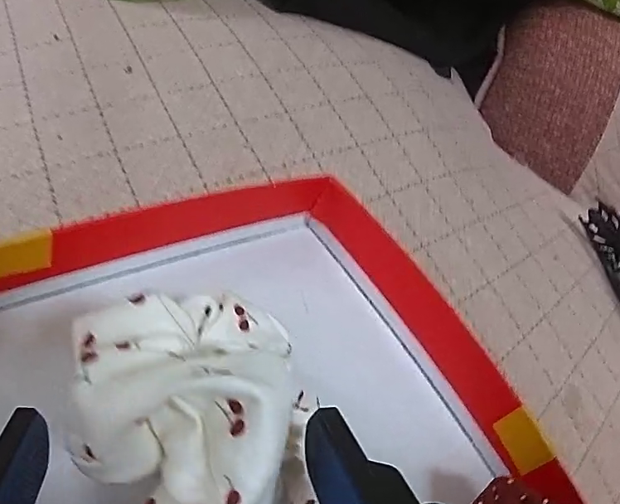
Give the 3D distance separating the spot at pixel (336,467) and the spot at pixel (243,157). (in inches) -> 7.3 inches
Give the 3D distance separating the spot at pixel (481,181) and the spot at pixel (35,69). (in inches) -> 11.5 inches
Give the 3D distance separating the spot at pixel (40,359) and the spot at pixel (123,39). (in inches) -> 8.7 inches
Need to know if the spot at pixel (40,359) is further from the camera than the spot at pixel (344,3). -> no
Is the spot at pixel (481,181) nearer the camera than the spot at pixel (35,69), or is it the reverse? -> the spot at pixel (35,69)
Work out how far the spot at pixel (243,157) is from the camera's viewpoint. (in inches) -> 9.9 inches
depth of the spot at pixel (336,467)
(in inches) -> 3.7 inches
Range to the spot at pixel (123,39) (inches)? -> 11.0 inches
